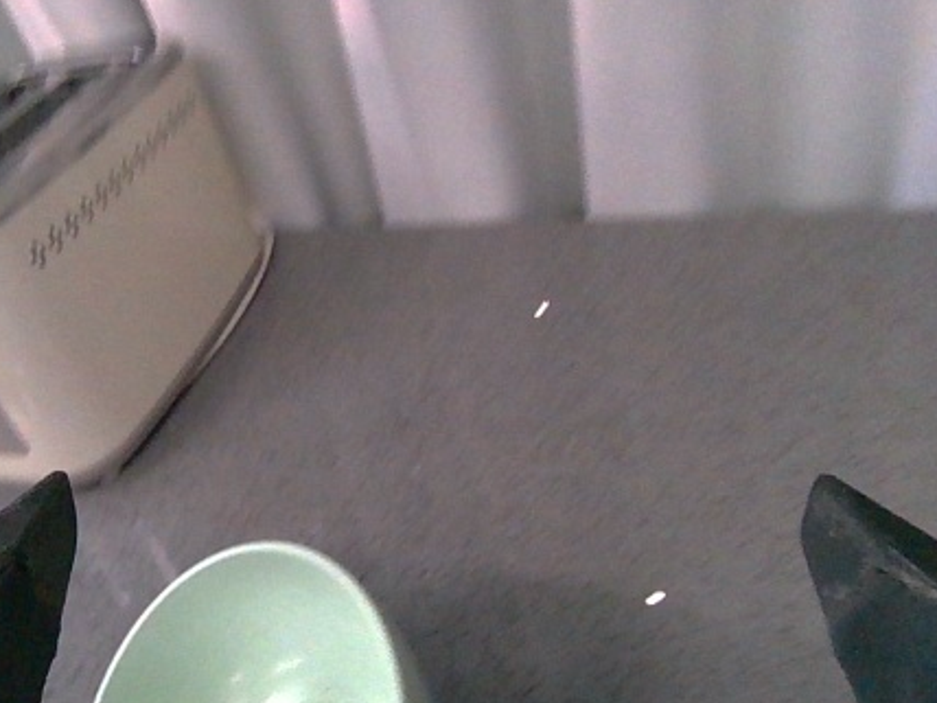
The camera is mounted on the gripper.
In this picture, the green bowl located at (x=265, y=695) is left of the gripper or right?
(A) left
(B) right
(A) left
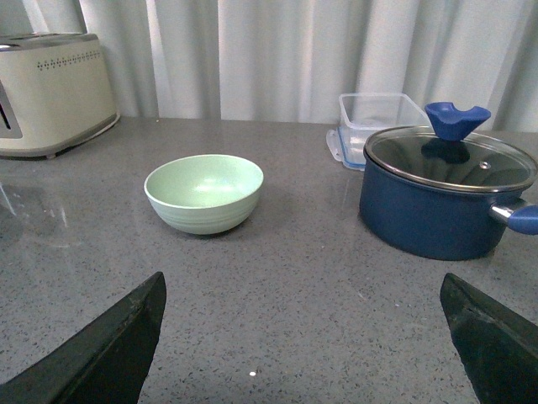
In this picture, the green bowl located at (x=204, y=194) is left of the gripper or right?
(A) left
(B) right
(A) left
